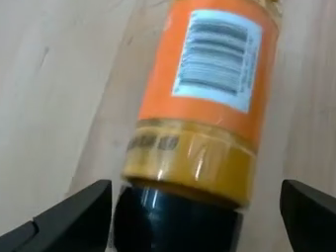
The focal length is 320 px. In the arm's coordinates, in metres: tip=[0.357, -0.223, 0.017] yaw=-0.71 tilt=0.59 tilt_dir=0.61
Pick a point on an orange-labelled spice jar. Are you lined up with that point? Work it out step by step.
Orange-labelled spice jar: at (203, 125)
Where the gripper would land: (199, 192)
Error right in the image ~ -0.002 m
Error up in the image ~ 0.019 m
Image right, in the arm's axes = (cos(yaw), sin(yaw)) = (cos(-0.71), sin(-0.71)) = (0.758, -0.652)
Image up, in the arm's axes = (-sin(yaw), cos(yaw)) = (0.652, 0.758)
Move = error right * image right + error up * image up = -0.002 * (0.758, -0.652) + 0.019 * (0.652, 0.758) = (0.011, 0.016) m
Target = tip + move = (0.357, -0.223) + (0.011, 0.016) = (0.368, -0.207) m
Distance to move = sqrt(0.011**2 + 0.016**2) = 0.019 m
Lined up (within 0.02 m)? 0.019 < 0.02, so yes
